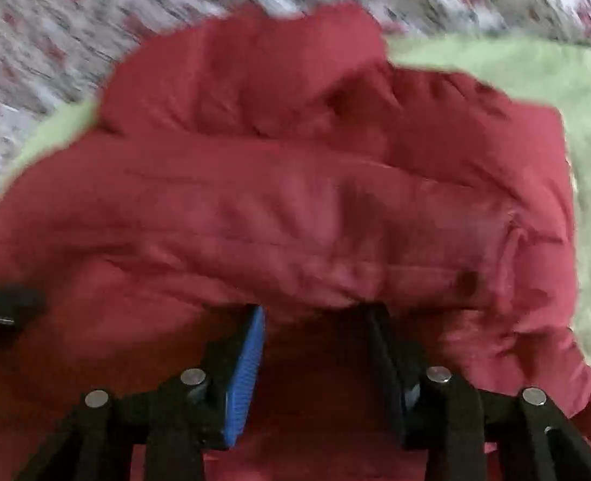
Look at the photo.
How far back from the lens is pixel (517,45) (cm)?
23.2 cm
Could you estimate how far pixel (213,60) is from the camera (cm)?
22.5 cm
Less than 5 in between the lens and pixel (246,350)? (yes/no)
Yes
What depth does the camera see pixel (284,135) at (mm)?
212 mm
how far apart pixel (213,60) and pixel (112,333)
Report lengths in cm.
20.7 cm
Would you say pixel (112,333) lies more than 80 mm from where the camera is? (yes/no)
Yes
